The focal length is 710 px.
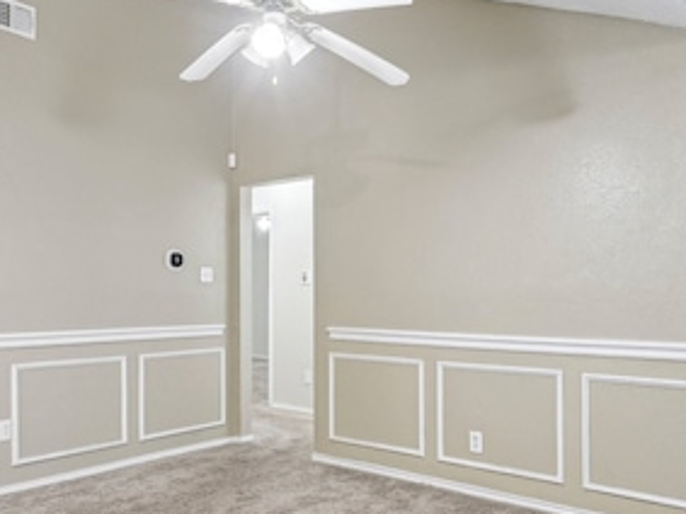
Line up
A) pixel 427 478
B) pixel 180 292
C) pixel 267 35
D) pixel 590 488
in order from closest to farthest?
pixel 267 35, pixel 590 488, pixel 427 478, pixel 180 292

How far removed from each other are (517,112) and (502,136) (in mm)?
147

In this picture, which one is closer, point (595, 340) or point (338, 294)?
point (595, 340)

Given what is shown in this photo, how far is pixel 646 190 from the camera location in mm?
3416

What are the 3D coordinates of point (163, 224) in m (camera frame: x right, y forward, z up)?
(-1.24, 4.93, 0.21)

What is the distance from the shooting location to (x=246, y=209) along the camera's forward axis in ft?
17.8

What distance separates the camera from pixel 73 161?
4446mm

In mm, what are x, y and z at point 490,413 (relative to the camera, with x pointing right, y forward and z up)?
(840, 3937, -895)

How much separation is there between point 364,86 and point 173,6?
150 cm

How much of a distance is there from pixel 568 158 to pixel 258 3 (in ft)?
5.85

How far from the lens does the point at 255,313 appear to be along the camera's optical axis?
9362mm

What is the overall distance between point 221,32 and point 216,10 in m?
0.15

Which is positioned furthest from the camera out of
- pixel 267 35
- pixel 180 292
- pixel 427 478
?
pixel 180 292

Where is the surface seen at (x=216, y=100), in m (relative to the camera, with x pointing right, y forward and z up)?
(-0.92, 5.28, 1.13)

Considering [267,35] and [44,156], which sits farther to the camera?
[44,156]

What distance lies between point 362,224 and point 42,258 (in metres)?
1.96

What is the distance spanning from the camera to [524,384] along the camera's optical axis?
12.5ft

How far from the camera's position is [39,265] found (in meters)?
4.24

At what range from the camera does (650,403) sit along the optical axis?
11.0 ft

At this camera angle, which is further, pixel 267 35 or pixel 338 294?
pixel 338 294

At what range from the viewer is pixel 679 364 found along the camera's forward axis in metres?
3.27

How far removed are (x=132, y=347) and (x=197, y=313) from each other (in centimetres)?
59

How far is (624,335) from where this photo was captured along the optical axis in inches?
136
